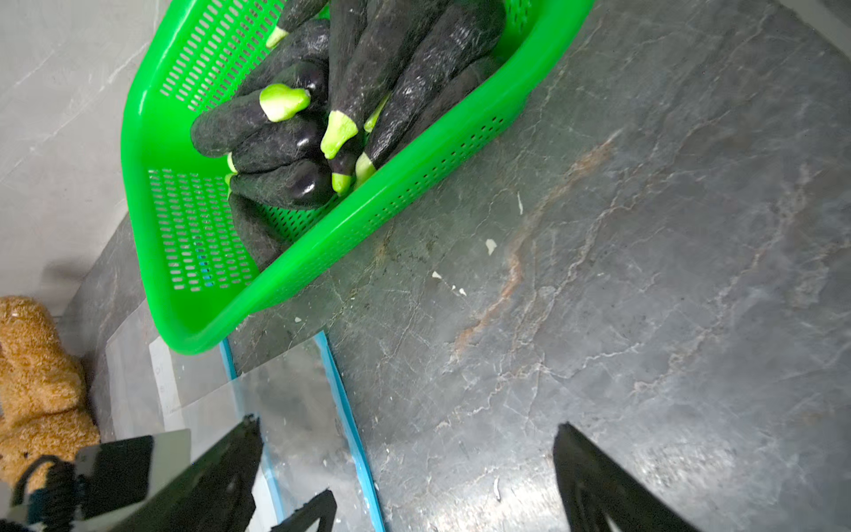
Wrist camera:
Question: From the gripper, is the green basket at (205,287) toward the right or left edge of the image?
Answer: left

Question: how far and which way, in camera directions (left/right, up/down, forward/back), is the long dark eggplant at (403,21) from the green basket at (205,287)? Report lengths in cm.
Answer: 19.0 cm right, 17.1 cm up and 8.5 cm back

